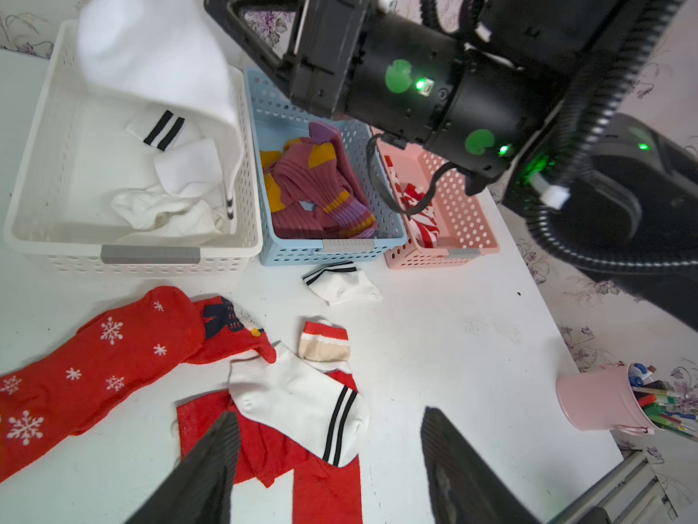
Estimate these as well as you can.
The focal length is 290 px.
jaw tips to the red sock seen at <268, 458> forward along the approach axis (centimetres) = 12.1
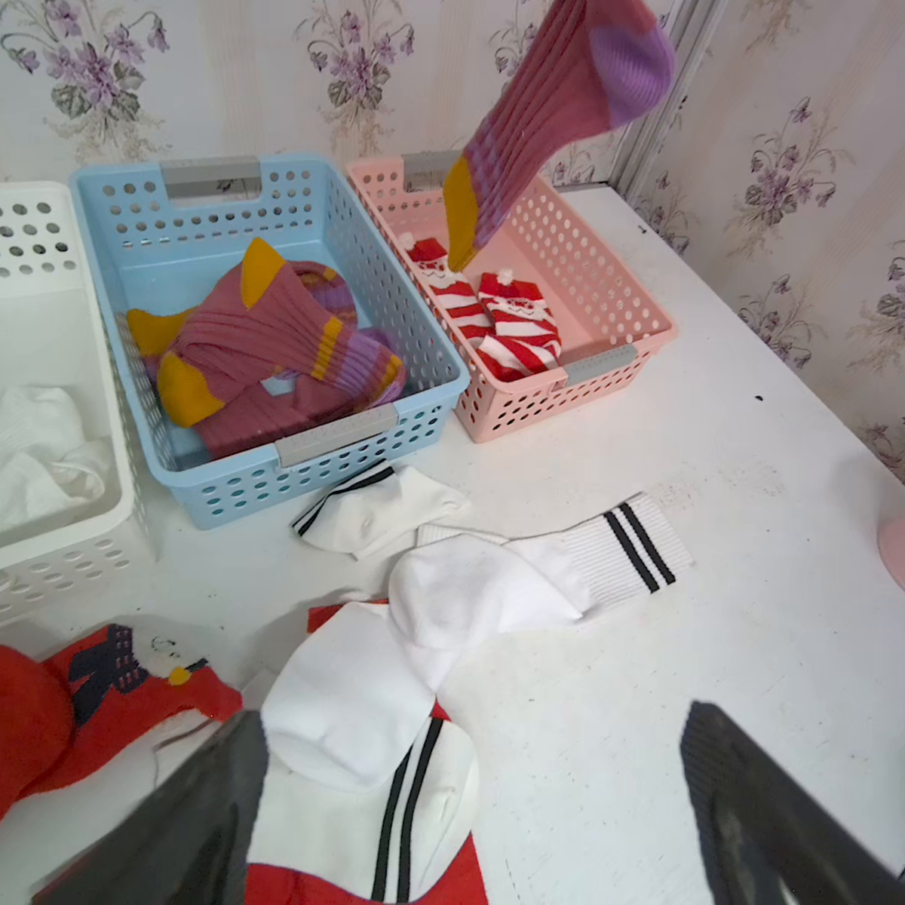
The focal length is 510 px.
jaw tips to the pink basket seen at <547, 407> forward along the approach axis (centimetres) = 35.9
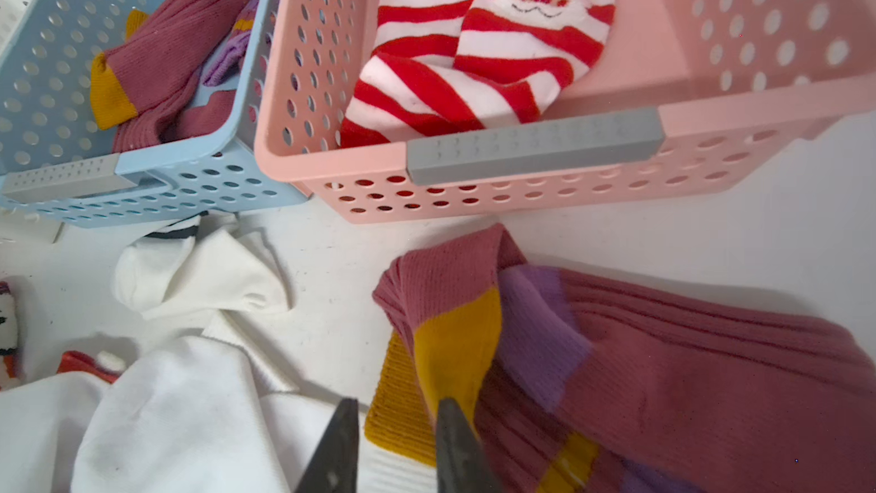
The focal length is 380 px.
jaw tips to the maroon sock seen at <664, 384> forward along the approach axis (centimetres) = 2.9
